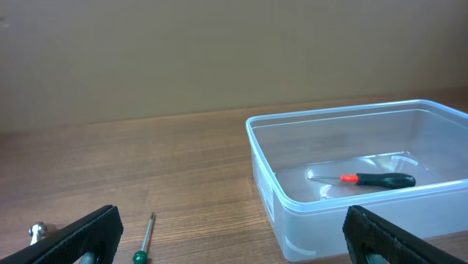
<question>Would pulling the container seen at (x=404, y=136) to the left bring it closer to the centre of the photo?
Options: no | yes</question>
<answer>yes</answer>
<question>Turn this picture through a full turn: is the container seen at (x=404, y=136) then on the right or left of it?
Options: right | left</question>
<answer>right</answer>
